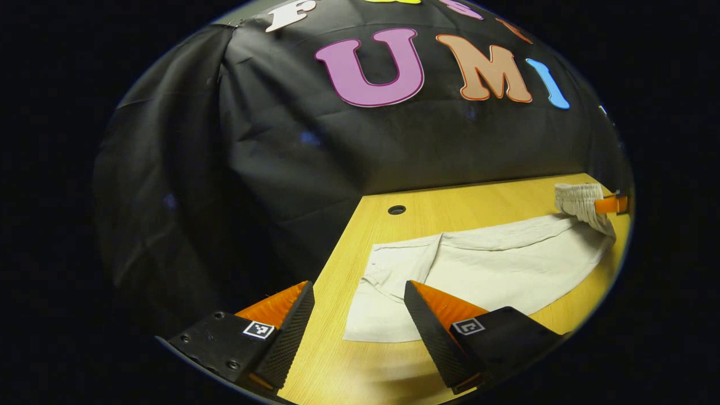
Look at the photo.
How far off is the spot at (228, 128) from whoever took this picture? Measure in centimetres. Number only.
45.3

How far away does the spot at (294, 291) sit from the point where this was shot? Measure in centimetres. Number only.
11.6

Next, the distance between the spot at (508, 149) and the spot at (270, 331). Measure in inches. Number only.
28.1

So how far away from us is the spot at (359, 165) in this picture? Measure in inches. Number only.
22.5

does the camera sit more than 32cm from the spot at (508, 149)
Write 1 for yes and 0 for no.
1

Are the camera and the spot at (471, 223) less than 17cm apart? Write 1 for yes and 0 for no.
0

